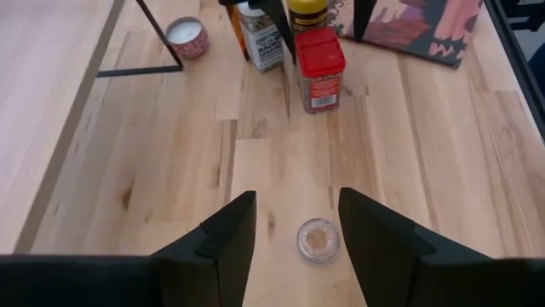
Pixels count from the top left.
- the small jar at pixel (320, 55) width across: 0.047m
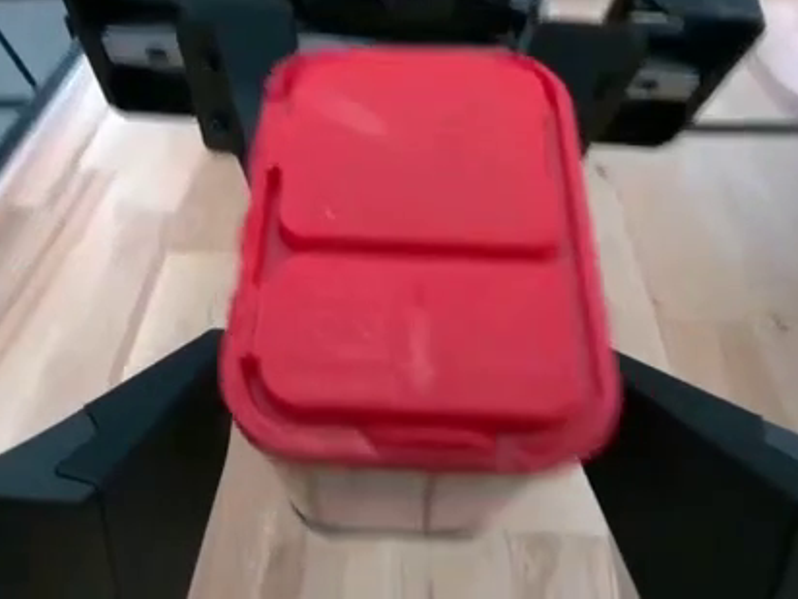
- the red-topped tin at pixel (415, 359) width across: 0.045m
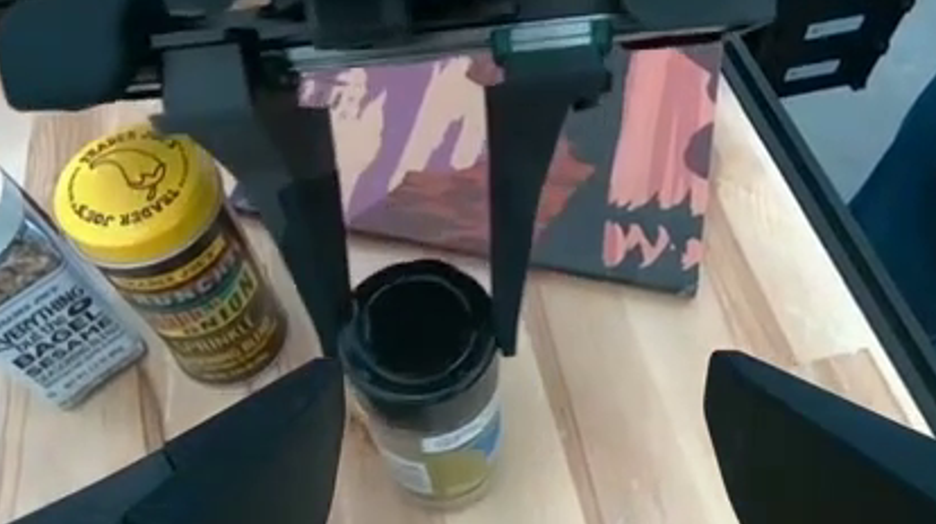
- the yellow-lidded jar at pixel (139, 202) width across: 0.044m
